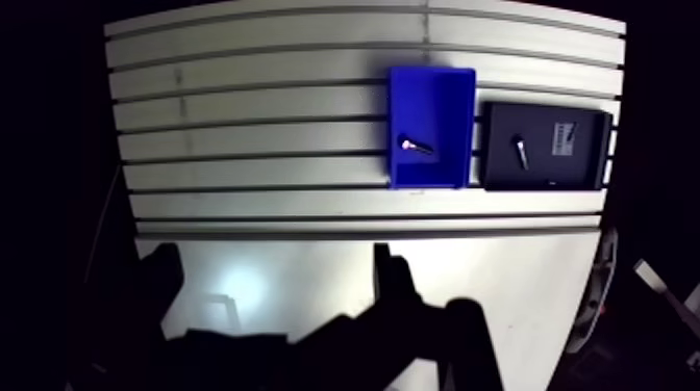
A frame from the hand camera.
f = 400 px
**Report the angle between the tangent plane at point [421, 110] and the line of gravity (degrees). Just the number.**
88

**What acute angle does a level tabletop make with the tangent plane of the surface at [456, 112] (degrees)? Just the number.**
80

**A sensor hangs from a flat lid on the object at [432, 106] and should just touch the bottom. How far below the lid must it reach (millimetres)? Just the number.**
74

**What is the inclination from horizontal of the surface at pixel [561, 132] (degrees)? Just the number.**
2

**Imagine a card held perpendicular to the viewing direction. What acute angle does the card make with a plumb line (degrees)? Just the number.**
70

